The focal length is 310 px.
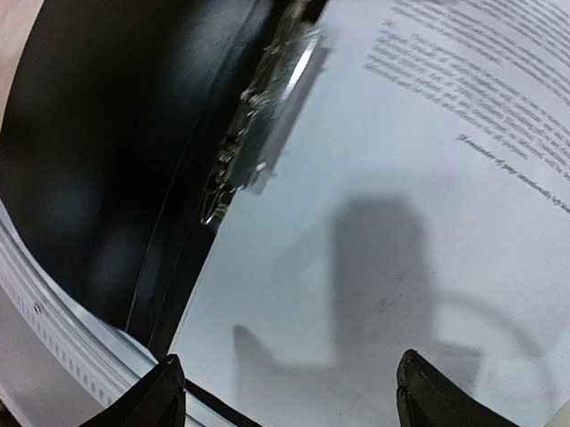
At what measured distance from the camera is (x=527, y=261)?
0.108 metres

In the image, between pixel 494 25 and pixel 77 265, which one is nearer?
pixel 494 25

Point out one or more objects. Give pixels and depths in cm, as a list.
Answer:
- files (430, 232): 12.0 cm
- metal clip (263, 116): 12.1 cm
- black folder (97, 133): 16.9 cm

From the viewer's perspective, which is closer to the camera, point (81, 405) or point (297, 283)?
point (297, 283)

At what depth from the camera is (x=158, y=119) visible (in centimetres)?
15.3

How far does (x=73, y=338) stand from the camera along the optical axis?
0.221 metres

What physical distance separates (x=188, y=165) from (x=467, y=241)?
0.449 feet

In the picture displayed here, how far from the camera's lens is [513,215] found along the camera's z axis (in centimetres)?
10.8

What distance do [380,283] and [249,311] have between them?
66 mm

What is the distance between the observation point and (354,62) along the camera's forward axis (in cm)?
11.9

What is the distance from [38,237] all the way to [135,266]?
123mm

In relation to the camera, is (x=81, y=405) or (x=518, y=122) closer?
(x=518, y=122)

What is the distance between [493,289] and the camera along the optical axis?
114mm

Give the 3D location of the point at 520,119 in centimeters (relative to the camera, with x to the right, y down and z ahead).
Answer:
(10.2, -4.1, 10.2)

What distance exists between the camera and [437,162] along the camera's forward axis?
0.379 feet

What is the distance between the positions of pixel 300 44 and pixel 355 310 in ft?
0.393

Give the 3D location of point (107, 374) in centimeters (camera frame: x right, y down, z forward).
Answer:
(-15.6, 14.0, 21.3)

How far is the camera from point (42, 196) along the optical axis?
0.197 meters
